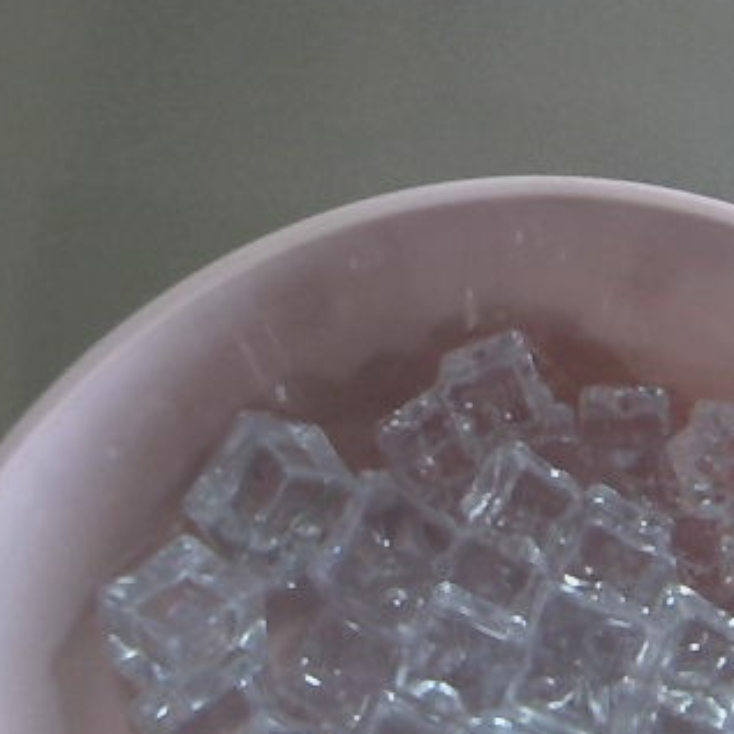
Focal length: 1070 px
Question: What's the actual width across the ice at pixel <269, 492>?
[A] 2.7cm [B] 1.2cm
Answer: A

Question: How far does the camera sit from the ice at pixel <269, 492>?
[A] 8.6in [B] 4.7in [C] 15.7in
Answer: A

